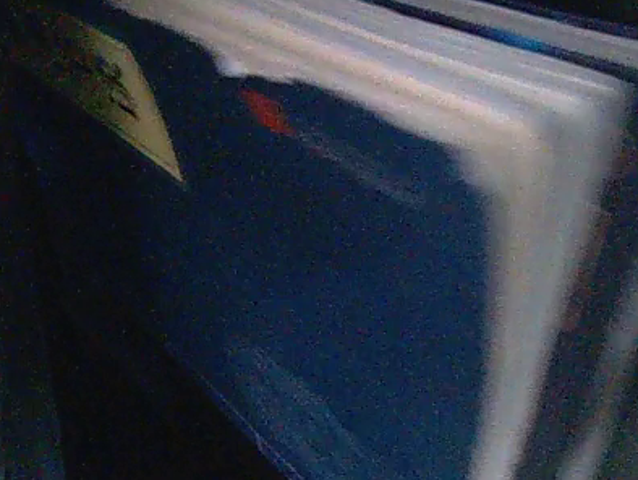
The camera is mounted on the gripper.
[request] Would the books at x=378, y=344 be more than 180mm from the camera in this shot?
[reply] no
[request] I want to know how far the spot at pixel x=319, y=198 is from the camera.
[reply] about 104mm
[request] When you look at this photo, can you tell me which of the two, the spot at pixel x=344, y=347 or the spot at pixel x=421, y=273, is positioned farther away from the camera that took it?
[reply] the spot at pixel x=344, y=347
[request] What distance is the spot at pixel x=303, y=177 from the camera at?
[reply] about 105mm
